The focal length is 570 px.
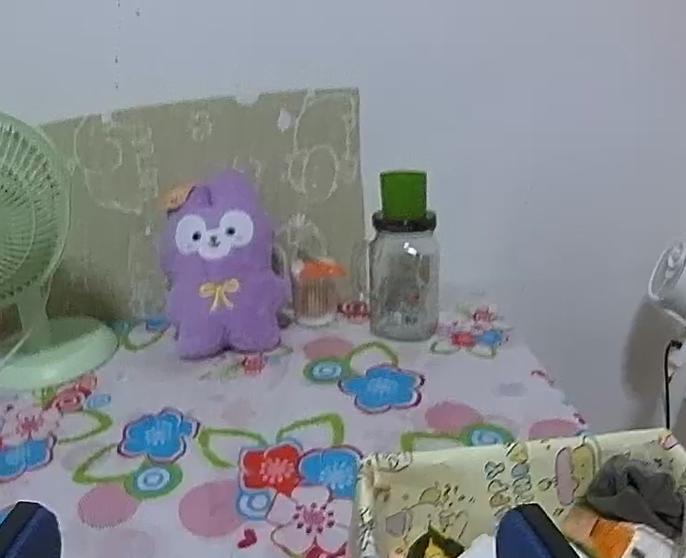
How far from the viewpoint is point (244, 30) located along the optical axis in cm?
65.4

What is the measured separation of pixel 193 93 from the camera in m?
0.67

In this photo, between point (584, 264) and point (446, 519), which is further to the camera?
point (584, 264)

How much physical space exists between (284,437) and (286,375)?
0.11 metres

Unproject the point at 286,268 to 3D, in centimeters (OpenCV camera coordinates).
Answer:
(-7.4, -1.4, 74.8)

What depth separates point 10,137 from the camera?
0.46 metres

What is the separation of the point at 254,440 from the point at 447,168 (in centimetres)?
44.6

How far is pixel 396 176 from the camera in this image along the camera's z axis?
23.72 inches

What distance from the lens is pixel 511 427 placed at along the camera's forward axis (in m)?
0.48

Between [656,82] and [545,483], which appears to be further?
[656,82]

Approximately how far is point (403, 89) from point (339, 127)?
9.7cm

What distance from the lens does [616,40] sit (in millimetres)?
700

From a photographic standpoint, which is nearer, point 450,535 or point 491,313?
point 450,535

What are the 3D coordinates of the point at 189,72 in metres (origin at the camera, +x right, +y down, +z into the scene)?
(-0.184, -0.263, 0.662)

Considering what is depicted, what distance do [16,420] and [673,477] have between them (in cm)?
58.1

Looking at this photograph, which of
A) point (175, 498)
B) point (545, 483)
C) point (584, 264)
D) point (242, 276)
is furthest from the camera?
point (584, 264)

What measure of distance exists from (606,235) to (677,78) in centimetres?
28.0

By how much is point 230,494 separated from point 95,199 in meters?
0.47

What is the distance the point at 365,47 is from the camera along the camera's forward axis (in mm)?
678

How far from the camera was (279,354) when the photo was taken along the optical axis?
625 mm

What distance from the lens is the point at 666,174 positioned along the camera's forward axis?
2.532 feet

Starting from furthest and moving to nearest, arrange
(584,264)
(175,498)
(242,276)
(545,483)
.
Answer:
1. (584,264)
2. (242,276)
3. (175,498)
4. (545,483)

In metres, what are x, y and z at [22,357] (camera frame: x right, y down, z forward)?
(-0.380, 0.086, 0.595)
